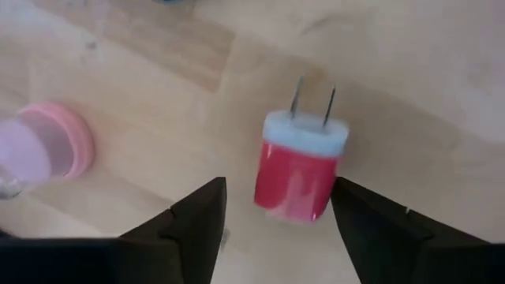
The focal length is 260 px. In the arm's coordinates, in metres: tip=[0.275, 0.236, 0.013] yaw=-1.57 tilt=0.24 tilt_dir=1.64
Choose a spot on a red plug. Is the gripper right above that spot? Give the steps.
Red plug: at (301, 174)
Where the gripper would land: (278, 186)
Gap right in the image: about 0.010 m
Gap up in the image: about 0.013 m
Image right, in the arm's axes = (cos(yaw), sin(yaw)) = (cos(-1.57), sin(-1.57)) = (0.001, -1.000)
Image up, in the arm's axes = (-sin(yaw), cos(yaw)) = (1.000, 0.001)
Move = gap right * image right + gap up * image up = 0.010 * (0.001, -1.000) + 0.013 * (1.000, 0.001) = (0.013, -0.010) m
New position = tip + move = (0.275, 0.236) + (0.013, -0.010) = (0.288, 0.226) m
Length of the move = sqrt(0.013^2 + (-0.010)^2) = 0.016 m
Lined up (within 0.02 m)? 0.016 < 0.02, so yes
